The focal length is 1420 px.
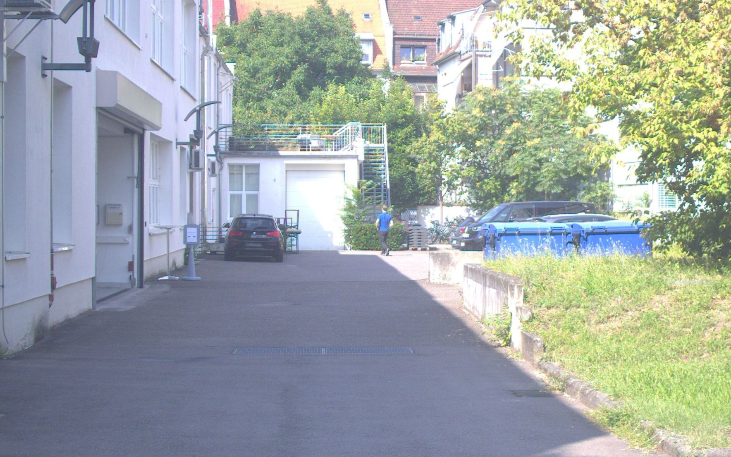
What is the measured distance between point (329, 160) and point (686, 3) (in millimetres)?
40563

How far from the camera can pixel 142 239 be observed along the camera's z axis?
28646 millimetres

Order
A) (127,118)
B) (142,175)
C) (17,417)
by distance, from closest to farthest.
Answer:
(17,417), (127,118), (142,175)

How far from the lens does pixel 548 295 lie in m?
16.6

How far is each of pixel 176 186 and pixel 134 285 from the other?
623cm

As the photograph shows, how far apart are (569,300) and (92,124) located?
8.28 meters

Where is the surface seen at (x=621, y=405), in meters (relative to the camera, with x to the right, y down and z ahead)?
(2.01, 1.38, 11.12)

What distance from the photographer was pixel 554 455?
9.45 m

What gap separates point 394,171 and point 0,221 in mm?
52707

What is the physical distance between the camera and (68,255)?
746 inches

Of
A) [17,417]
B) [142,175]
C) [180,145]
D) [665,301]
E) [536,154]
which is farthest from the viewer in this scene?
[536,154]

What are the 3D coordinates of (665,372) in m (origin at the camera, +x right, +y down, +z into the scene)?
(2.61, 1.24, 12.31)

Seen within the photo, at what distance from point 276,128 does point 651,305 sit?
6339 centimetres

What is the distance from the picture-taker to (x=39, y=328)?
16577 millimetres

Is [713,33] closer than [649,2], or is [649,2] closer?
[713,33]

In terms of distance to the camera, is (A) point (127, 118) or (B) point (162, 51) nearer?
(A) point (127, 118)

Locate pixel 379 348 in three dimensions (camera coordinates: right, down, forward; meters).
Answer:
(0.17, 1.42, 16.94)

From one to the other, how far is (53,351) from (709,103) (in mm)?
8552

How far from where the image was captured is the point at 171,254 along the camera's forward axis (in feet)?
104

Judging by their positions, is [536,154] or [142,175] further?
[536,154]

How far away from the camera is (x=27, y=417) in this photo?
10.7 metres

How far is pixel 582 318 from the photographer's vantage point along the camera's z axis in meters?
15.7

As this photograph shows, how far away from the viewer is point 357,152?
5838 centimetres
